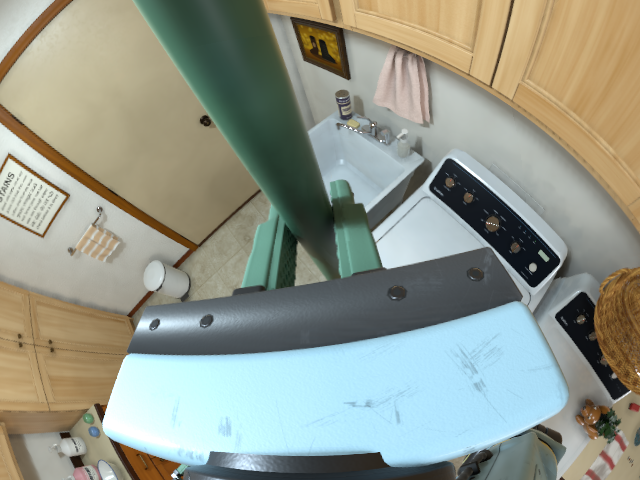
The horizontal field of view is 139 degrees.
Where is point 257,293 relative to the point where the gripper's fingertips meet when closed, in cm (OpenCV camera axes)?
(-1.3, 3.7, -8.1)

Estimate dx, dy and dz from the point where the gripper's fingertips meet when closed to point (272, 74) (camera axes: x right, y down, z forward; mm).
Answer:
(-6, -12, -104)

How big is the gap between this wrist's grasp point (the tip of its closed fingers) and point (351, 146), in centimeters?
139.6

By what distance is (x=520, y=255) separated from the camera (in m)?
0.760

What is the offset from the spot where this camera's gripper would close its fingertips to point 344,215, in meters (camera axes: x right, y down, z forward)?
(0.014, 0.012, -0.039)

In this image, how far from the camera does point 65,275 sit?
1.287m

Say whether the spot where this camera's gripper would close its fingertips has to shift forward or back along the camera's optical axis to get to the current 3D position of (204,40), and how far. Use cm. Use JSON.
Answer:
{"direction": "back", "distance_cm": 11.8}

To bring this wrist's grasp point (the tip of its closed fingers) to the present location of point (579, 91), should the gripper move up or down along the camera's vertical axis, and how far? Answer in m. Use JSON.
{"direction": "up", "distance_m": 0.226}

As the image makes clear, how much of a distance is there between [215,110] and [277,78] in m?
0.015

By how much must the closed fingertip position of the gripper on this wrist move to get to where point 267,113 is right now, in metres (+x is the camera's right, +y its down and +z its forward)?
(-0.008, -0.005, -0.098)

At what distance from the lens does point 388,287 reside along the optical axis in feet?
0.201

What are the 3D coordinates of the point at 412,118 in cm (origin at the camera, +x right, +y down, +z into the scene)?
(40.8, -53.5, 102.9)

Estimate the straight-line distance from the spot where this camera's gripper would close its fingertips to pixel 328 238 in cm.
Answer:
3.4

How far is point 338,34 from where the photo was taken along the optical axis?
0.985 metres

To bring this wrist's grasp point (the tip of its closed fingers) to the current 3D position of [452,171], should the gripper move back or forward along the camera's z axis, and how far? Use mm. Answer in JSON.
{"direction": "forward", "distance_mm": 723}

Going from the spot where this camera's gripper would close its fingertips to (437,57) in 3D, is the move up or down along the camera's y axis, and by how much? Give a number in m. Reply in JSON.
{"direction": "up", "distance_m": 0.381}

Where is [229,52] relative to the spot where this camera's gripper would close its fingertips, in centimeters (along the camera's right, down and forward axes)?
(-1.2, -1.1, -11.4)

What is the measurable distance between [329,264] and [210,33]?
0.140 metres

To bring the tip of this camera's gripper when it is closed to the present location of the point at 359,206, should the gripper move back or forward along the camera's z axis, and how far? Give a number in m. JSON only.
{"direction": "back", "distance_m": 0.036}

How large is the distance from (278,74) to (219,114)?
16mm
